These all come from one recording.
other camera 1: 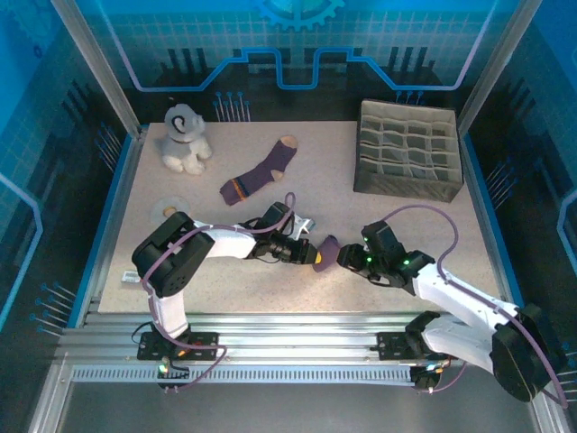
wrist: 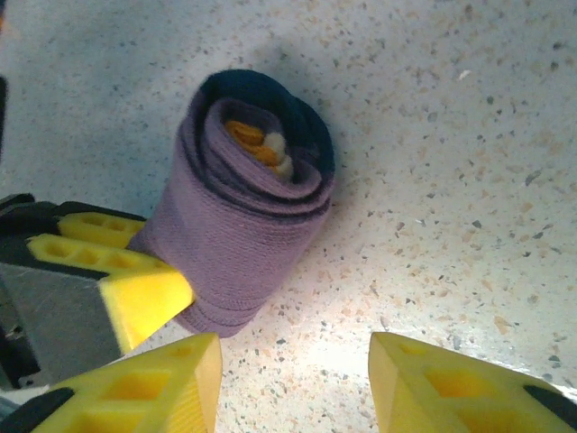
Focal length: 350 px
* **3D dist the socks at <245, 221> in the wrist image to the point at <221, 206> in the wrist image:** 0.9 centimetres
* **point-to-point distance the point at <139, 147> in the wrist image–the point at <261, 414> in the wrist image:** 16.8 centimetres
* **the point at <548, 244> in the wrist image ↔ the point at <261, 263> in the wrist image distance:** 9.2 centimetres
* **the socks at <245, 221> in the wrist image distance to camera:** 11.0 centimetres
